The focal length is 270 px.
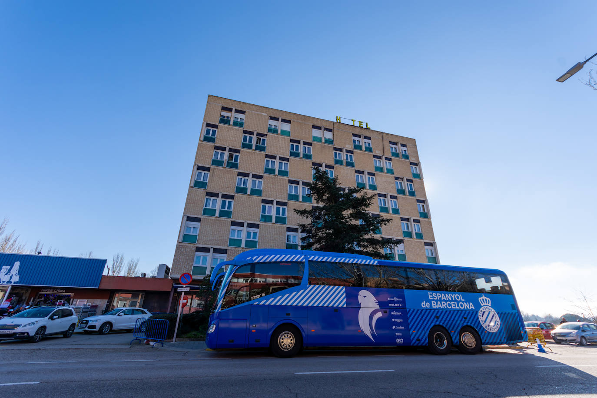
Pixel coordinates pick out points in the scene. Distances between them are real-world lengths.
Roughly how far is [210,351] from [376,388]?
23.6ft

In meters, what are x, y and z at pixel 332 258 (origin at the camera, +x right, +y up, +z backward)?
(1.26, -2.21, -9.97)

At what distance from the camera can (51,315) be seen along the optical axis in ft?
41.2

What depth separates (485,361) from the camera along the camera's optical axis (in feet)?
28.2

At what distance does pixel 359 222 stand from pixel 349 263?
20954 mm

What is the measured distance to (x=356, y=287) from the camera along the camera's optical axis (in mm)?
9758

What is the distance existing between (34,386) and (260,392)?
13.6 feet

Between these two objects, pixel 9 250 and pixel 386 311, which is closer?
pixel 386 311

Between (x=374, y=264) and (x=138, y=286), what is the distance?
20.6m

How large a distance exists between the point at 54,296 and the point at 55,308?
12.2 metres

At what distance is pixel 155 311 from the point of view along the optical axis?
22875mm

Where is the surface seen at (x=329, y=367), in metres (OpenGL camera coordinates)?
(0.79, -4.37, -6.99)

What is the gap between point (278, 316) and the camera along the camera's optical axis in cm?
885

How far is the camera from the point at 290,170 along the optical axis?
99.7 feet

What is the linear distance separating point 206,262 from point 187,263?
1.53m

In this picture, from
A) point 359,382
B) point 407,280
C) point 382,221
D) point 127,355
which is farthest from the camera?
point 382,221

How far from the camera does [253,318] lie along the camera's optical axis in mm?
8695

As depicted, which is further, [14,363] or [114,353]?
[114,353]

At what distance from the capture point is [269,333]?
342 inches

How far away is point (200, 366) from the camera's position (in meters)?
7.02

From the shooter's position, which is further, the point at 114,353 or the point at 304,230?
the point at 304,230

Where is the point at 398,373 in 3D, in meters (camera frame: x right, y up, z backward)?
(2.39, -4.17, -6.46)

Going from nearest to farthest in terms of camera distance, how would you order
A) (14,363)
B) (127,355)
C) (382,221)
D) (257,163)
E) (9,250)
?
1. (14,363)
2. (127,355)
3. (382,221)
4. (257,163)
5. (9,250)
